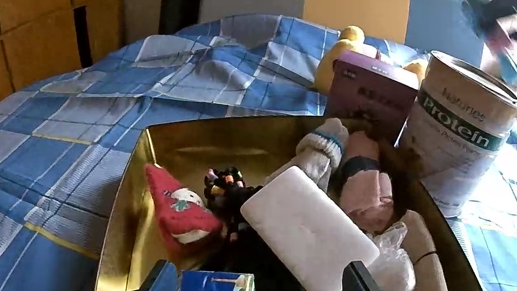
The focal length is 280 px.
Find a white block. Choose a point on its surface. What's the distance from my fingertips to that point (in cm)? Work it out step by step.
Where the fingertips would meet: pixel (258, 261), depth: about 13.1 cm
White block: pixel (296, 218), depth: about 20.2 cm
Ahead = object depth - fingertip depth = 20.2 - 13.1 = 7.1 cm
Right of the fingertips: about 2.7 cm
Down from the fingertips: about -1.3 cm
Distance = sqrt(ahead^2 + right^2 + down^2) = sqrt(7.1^2 + 2.7^2 + (-1.3)^2) = 7.7 cm
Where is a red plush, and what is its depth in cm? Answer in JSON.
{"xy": [188, 227], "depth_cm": 21.9}
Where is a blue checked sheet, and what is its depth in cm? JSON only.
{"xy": [29, 243], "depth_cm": 22.3}
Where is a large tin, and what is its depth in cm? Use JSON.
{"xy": [464, 112], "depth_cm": 21.3}
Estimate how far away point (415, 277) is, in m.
0.188
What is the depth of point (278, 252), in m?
0.195
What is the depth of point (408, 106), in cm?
29.2
